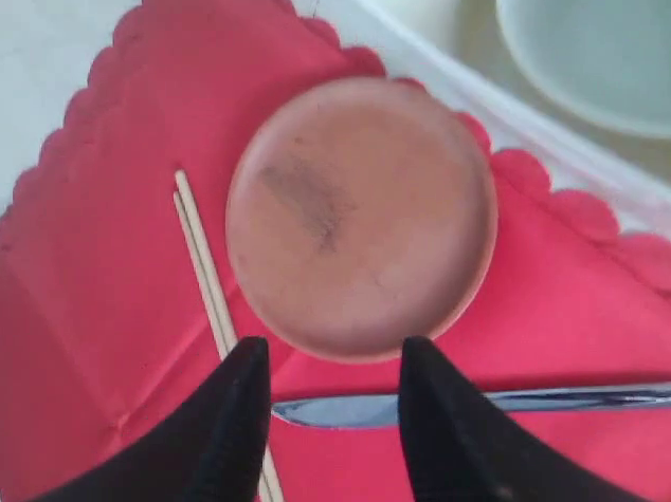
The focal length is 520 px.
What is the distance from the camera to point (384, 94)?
0.879 ft

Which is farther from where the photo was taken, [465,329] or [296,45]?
[296,45]

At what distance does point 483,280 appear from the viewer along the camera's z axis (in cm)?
24.7

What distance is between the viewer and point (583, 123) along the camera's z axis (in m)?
0.233

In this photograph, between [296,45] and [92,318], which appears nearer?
[296,45]

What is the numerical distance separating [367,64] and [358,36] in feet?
0.065

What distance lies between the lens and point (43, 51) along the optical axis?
1.340 ft

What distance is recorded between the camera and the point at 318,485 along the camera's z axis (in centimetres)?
28.1

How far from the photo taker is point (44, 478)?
365 mm

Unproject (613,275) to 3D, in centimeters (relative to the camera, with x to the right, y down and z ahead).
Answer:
(11.7, 1.0, 22.4)

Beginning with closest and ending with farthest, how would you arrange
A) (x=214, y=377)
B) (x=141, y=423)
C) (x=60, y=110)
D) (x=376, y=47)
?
1. (x=214, y=377)
2. (x=376, y=47)
3. (x=141, y=423)
4. (x=60, y=110)

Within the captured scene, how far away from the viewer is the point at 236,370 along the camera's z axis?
0.097m

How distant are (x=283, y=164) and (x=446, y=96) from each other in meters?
0.095

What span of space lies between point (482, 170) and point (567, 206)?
1.59 inches

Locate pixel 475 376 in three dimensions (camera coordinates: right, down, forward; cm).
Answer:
(6.5, 5.8, 24.7)

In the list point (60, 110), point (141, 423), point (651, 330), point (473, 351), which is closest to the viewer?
point (651, 330)

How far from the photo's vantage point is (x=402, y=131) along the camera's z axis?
261mm

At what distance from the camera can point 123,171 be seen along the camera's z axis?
14.08 inches

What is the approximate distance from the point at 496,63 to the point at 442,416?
8.36 inches

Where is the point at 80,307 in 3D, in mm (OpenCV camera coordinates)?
(-176, 39, 365)

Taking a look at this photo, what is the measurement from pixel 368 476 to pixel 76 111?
32.2cm

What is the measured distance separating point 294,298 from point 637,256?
6.46 inches

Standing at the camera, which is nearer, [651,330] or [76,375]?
[651,330]
